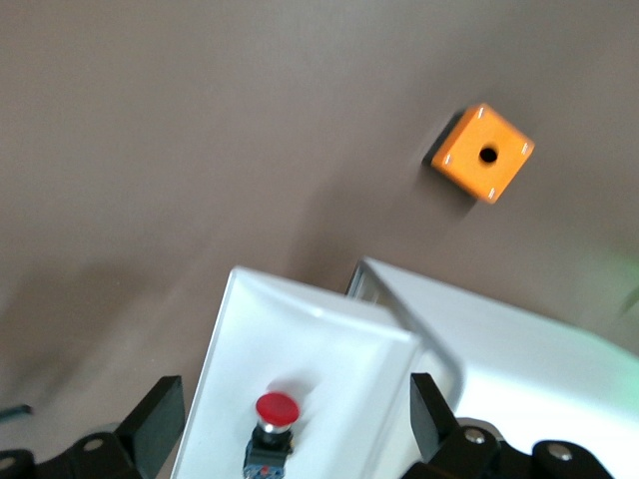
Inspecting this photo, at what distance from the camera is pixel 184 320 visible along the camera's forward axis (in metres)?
0.482

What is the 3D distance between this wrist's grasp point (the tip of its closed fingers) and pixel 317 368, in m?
0.186

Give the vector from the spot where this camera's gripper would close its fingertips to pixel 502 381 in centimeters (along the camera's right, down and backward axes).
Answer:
(11.2, 1.9, -5.0)

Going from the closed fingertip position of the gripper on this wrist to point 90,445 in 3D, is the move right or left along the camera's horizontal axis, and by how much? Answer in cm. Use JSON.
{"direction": "left", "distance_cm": 5.1}

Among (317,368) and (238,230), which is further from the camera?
(238,230)

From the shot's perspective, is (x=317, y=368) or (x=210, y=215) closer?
(x=317, y=368)

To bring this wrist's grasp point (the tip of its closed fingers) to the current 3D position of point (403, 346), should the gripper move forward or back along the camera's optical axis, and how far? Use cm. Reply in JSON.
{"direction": "forward", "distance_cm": 13.1}

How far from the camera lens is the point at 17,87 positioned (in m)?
0.406

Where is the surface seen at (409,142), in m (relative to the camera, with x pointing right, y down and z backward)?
(0.104, -0.118, -0.458)

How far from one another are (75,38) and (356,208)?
35.4cm

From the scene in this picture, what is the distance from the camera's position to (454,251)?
0.495 metres

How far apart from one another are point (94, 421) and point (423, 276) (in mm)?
470

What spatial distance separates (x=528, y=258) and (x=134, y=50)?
53.6 centimetres

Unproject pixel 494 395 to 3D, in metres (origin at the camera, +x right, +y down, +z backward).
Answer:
(0.095, 0.085, -0.212)

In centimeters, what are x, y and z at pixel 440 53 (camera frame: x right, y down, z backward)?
(13.6, -21.5, -43.9)

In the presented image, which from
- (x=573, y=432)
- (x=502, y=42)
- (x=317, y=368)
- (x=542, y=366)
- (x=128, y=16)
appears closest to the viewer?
(x=573, y=432)

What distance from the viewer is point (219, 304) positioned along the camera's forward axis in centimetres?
48.2

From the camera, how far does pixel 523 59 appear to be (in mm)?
449

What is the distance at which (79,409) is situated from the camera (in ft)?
1.618

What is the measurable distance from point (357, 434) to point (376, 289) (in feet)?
0.439

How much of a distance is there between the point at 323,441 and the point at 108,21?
1.562ft

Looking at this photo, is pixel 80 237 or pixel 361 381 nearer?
pixel 361 381

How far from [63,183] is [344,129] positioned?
1.067 ft

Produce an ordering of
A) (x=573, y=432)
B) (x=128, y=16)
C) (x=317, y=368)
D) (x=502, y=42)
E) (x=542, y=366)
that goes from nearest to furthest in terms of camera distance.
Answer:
(x=573, y=432), (x=542, y=366), (x=317, y=368), (x=128, y=16), (x=502, y=42)

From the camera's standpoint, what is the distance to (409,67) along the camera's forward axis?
0.439m

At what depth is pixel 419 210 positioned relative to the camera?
1.569 feet

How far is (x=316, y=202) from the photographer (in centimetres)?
46.4
